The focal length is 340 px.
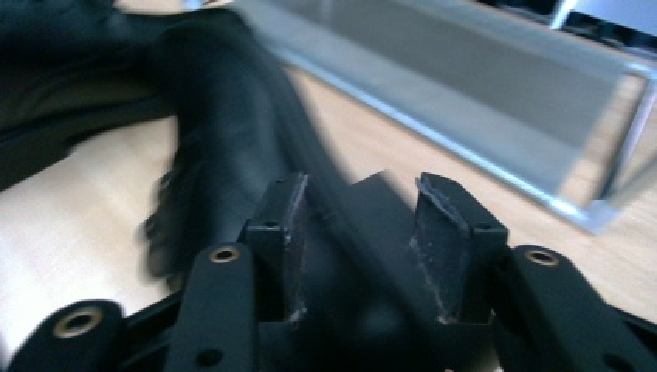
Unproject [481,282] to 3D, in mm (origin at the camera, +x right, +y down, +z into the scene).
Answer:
(33, 21, 73)

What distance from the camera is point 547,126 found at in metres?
0.308

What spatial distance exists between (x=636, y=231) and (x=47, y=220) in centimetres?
40.3

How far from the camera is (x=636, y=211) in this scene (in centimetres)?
24.9

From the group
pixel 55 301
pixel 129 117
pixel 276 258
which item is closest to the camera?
pixel 276 258

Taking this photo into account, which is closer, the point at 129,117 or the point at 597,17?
the point at 129,117

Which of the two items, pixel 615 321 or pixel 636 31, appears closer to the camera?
pixel 615 321

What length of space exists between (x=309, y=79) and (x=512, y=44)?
0.852ft

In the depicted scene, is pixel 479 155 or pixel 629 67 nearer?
pixel 479 155

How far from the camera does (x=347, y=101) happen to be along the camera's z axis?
31.5cm

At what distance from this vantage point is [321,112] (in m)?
0.303

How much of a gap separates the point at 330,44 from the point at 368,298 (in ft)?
1.066

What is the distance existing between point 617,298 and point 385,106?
0.215 meters

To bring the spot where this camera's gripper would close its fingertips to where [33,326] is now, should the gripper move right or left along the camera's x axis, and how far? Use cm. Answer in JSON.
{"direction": "left", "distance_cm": 16.5}

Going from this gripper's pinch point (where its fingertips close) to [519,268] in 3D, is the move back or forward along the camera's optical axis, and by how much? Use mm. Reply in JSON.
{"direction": "back", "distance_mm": 50}

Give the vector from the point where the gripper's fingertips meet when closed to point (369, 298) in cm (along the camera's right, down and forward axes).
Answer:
(0.6, 3.3, 0.6)

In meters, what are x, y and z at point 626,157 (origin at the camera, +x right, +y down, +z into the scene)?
(0.256, -0.024, 0.287)

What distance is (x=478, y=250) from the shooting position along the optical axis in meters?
0.071

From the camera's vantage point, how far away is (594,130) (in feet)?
1.008

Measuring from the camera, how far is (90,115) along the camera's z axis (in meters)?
0.251

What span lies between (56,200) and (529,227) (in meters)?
0.328

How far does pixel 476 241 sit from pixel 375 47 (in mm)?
351

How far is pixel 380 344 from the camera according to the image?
0.425ft

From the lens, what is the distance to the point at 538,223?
0.237m

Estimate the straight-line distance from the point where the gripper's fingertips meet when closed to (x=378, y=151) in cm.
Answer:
17.1

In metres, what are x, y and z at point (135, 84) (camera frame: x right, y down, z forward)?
(-0.154, -0.081, 0.268)

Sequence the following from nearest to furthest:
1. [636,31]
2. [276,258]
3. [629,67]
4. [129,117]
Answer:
[276,258]
[129,117]
[629,67]
[636,31]
